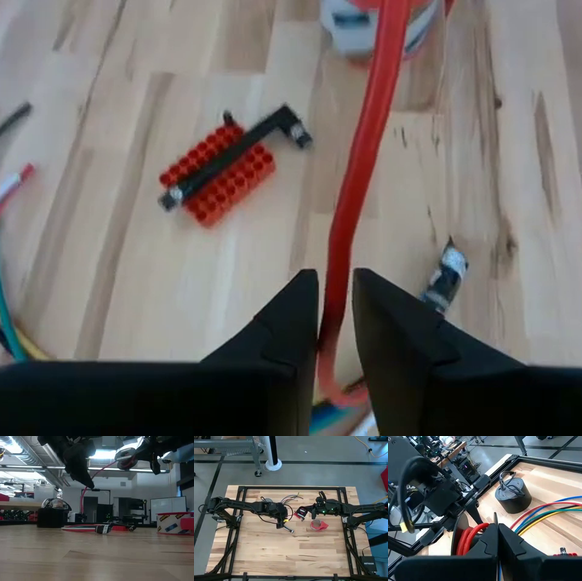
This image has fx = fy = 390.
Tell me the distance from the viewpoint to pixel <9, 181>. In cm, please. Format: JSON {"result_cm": 26.1}
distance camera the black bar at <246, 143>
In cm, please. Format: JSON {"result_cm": 25.4}
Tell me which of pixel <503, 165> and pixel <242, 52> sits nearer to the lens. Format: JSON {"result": "pixel <503, 165>"}
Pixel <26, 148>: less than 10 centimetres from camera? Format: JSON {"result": false}
